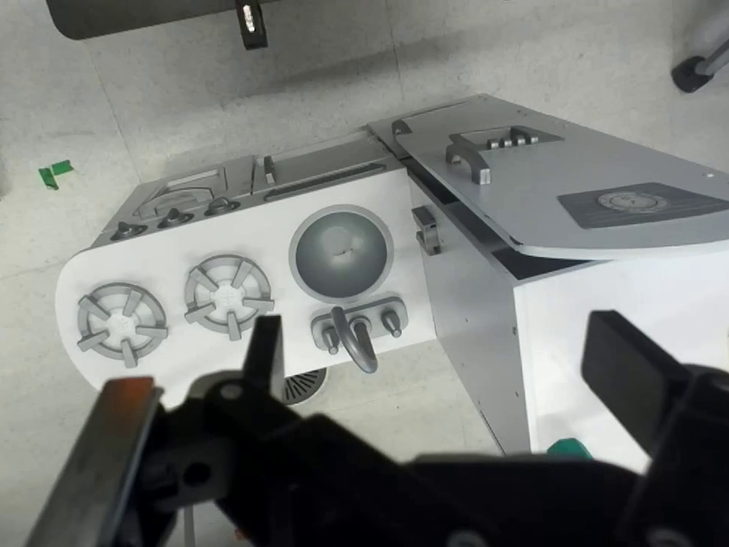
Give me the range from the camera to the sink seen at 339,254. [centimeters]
91.4 cm
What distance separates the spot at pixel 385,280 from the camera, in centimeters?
92.1 cm
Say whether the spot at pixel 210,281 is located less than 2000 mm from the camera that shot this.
yes
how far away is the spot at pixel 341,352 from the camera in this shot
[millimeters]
950 mm
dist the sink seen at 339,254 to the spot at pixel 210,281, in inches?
8.3 in
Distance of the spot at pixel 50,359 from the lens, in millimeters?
1362 mm
